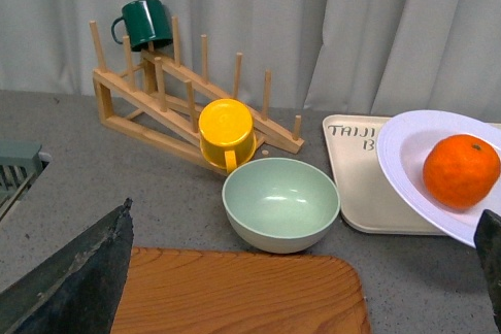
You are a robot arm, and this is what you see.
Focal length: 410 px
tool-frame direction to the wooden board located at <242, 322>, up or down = down
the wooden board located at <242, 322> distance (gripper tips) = 12.8 inches
